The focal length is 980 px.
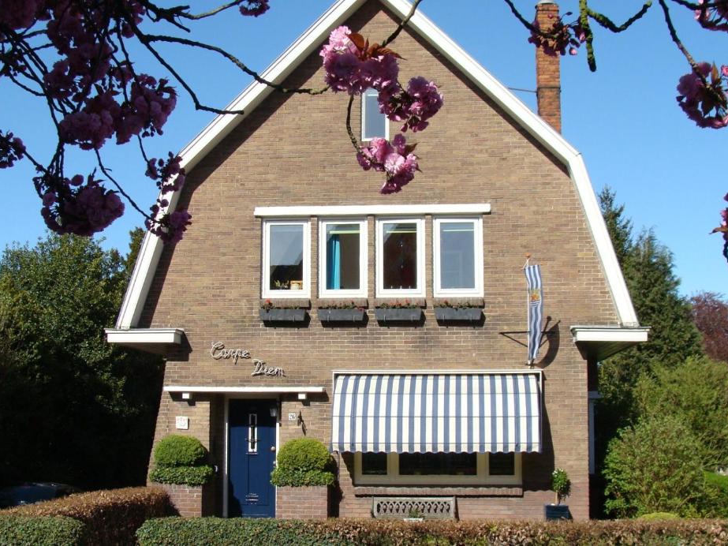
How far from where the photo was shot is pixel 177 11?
506cm

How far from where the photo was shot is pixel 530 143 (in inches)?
625

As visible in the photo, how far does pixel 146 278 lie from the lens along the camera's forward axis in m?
16.0

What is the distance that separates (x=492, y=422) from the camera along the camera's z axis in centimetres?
1494

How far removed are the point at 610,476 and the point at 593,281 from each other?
10.6 ft

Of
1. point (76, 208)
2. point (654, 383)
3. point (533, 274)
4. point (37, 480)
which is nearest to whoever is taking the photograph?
point (76, 208)

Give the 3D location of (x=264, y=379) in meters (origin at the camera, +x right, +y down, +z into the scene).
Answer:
(-1.61, 1.74, 15.85)

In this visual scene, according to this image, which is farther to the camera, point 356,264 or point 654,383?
point 654,383

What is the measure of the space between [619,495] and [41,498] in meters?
9.97

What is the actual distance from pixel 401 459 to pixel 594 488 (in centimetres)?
376

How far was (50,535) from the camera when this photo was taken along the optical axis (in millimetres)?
11345

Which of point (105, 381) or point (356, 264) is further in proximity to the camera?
point (105, 381)

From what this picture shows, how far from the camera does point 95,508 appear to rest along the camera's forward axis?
1270 centimetres

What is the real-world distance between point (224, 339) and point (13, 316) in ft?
20.3

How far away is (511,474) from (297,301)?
14.4 feet

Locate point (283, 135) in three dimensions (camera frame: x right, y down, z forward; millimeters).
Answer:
(-1340, -2293, 16266)

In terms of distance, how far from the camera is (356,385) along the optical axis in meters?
15.6

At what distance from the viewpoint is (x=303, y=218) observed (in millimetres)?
16188

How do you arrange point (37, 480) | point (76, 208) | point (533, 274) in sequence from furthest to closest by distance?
point (37, 480), point (533, 274), point (76, 208)

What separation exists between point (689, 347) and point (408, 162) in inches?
1234

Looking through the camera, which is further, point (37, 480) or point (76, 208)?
point (37, 480)

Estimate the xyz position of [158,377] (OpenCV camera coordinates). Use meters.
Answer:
(-5.45, 2.78, 25.97)

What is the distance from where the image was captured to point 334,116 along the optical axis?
16188 millimetres
